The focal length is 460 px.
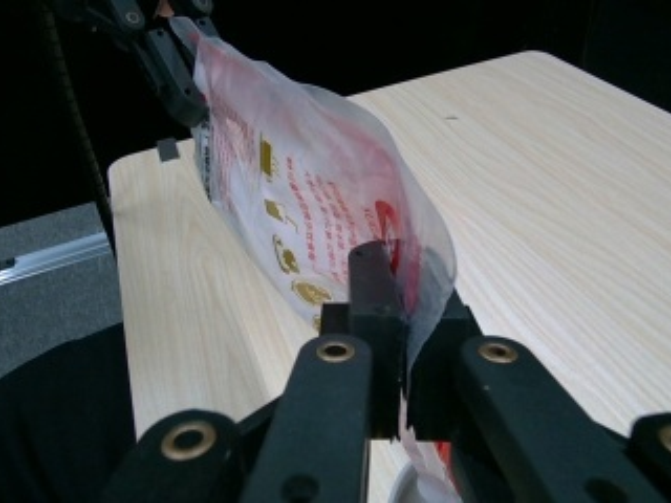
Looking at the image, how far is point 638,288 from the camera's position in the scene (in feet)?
1.092

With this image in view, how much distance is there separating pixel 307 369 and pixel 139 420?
272 millimetres

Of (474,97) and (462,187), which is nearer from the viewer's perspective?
(462,187)

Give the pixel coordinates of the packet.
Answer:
[315,189]

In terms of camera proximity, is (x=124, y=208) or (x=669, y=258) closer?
(x=669, y=258)

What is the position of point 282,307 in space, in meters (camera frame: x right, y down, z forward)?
(-0.040, 0.042, 0.348)

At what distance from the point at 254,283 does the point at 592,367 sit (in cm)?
24.9

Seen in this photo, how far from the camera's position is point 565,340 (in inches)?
12.10

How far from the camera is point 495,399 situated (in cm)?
6.0

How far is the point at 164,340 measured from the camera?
33.5 centimetres

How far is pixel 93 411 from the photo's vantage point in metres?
0.375

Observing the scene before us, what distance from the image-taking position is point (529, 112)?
0.518 m

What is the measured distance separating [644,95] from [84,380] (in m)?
1.587

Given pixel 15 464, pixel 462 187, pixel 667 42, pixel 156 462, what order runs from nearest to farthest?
pixel 156 462, pixel 15 464, pixel 462 187, pixel 667 42

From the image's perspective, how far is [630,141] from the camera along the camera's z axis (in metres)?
0.464

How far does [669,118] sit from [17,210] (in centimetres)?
150.0

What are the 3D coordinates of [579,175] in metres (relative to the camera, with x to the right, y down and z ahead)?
(0.236, -0.074, 0.431)

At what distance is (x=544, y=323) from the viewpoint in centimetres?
31.9
